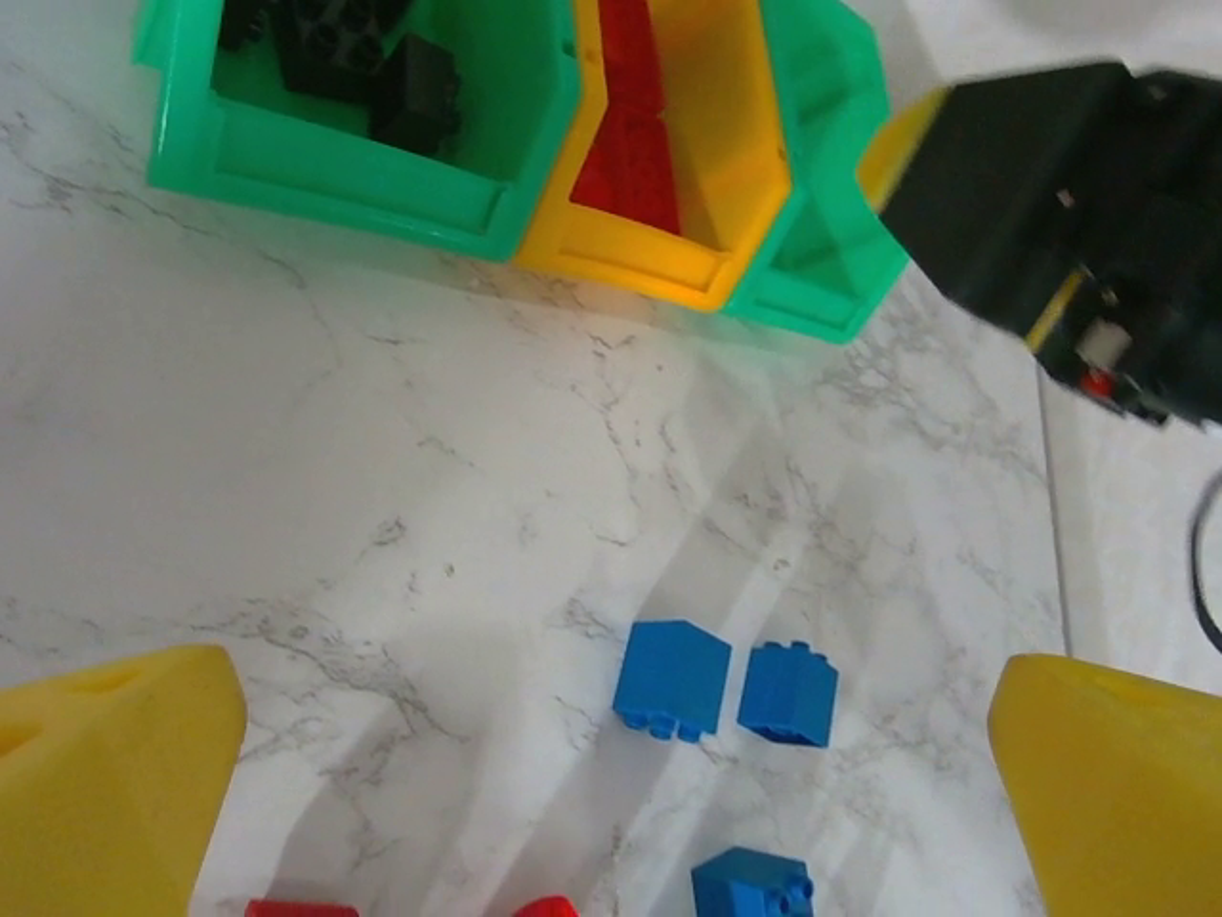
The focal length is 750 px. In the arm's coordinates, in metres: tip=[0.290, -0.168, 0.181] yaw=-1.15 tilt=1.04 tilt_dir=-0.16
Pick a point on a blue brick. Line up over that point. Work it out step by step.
Blue brick: at (673, 677)
Where the gripper would land: (216, 676)
Error right in the image ~ 0.157 m
Error up in the image ~ 0.002 m
Image right, in the arm's axes = (cos(yaw), sin(yaw)) = (cos(-1.15), sin(-1.15)) = (0.408, -0.913)
Image up, in the arm's axes = (-sin(yaw), cos(yaw)) = (0.913, 0.408)
Move = error right * image right + error up * image up = 0.157 * (0.408, -0.913) + 0.002 * (0.913, 0.408) = (0.066, -0.143) m
New position = tip + move = (0.290, -0.168) + (0.066, -0.143) = (0.356, -0.311) m
Length of the move = sqrt(0.066**2 + (-0.143)**2) = 0.157 m
Lined up to begin with (within 0.02 m)? 0.157 >= 0.02, so no
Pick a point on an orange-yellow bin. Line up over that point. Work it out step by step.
Orange-yellow bin: at (722, 119)
Where the gripper would land: (216, 676)
Error right in the image ~ 0.169 m
Error up in the image ~ 0.257 m
Image right, in the arm's axes = (cos(yaw), sin(yaw)) = (cos(-1.15), sin(-1.15)) = (0.408, -0.913)
Image up, in the arm's axes = (-sin(yaw), cos(yaw)) = (0.913, 0.408)
Move = error right * image right + error up * image up = 0.169 * (0.408, -0.913) + 0.257 * (0.913, 0.408) = (0.304, -0.049) m
New position = tip + move = (0.290, -0.168) + (0.304, -0.049) = (0.594, -0.217) m
Length of the move = sqrt(0.304**2 + (-0.049)**2) = 0.308 m
Lined up to begin with (within 0.02 m)? 0.308 >= 0.02, so no
